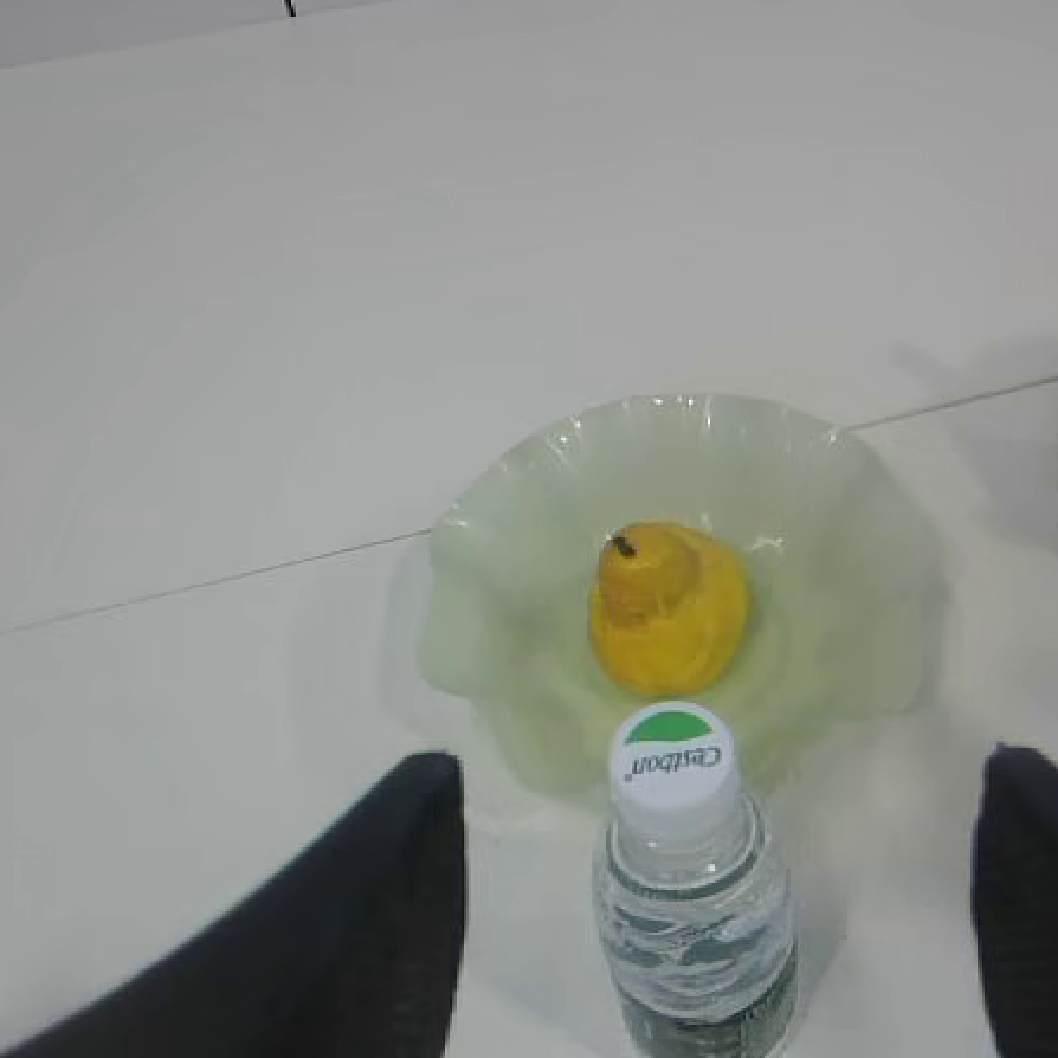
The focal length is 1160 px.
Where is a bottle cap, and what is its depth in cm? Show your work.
Position in the image: (678, 784)
Edges: (675, 701), (675, 841)
Span in the image = 841 - 701 = 140 px
True span: about 3.3 cm
Distance = focal length * true span / span in the image = 1160 * 3.3 / 140 = 27.3 cm
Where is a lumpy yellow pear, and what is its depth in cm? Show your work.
Position in the image: (673, 588)
Edges: (590, 609), (746, 609)
Span in the image = 746 - 590 = 156 px
True span: about 6.5 cm
Distance = focal length * true span / span in the image = 1160 * 6.5 / 156 = 48.3 cm
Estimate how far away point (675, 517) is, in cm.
55.3
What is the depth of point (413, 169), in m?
0.80
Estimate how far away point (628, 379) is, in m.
0.65
